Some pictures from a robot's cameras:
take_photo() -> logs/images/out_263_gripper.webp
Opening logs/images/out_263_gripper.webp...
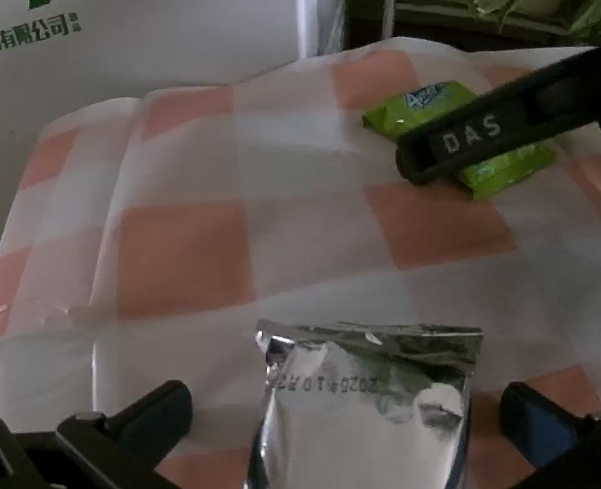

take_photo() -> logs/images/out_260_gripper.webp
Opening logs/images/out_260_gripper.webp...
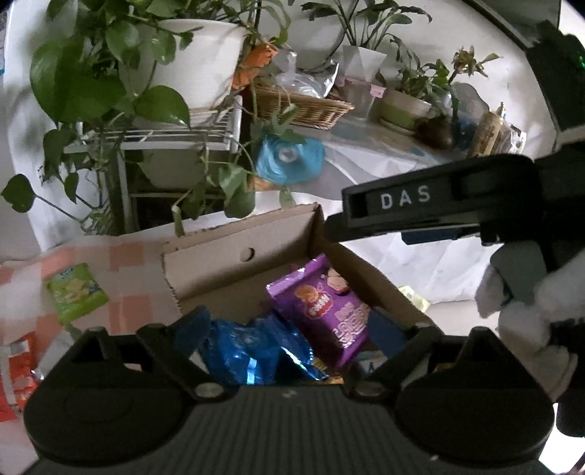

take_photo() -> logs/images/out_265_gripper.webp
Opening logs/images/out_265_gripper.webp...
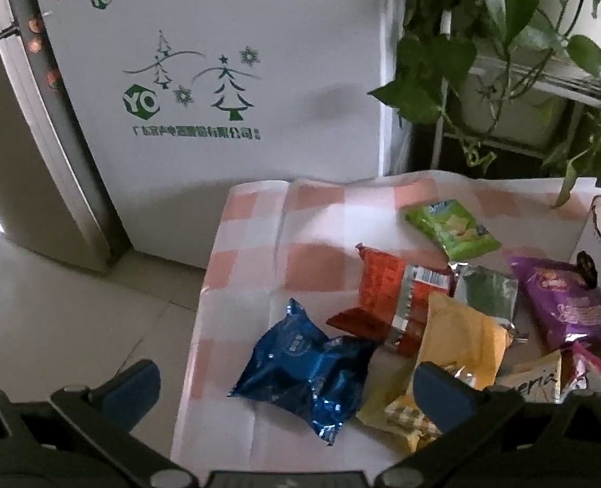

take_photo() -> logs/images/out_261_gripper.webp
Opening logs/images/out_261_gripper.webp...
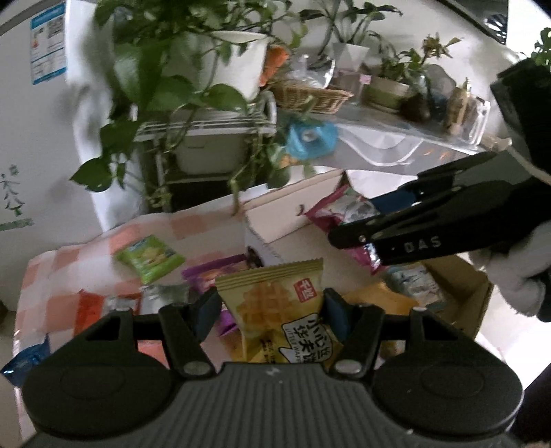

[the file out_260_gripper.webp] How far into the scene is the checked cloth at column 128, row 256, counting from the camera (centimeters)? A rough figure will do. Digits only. 32
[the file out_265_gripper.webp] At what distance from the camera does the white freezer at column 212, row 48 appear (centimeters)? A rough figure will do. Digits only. 40
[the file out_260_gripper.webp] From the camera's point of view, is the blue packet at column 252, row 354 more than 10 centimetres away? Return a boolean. true
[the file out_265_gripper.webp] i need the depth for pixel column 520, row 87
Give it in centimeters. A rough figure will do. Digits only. 34
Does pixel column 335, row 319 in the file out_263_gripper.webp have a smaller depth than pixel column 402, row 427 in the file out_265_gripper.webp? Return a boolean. true
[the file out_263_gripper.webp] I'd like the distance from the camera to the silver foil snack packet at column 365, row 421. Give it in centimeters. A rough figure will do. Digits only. 12
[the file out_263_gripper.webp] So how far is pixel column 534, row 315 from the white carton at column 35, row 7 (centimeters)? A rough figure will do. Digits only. 34
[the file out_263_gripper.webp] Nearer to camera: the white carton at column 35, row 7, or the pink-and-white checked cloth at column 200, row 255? pink-and-white checked cloth
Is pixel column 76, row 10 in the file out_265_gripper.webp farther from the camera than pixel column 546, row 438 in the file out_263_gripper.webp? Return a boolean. true
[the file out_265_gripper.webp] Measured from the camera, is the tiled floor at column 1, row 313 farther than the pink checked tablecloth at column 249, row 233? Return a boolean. true
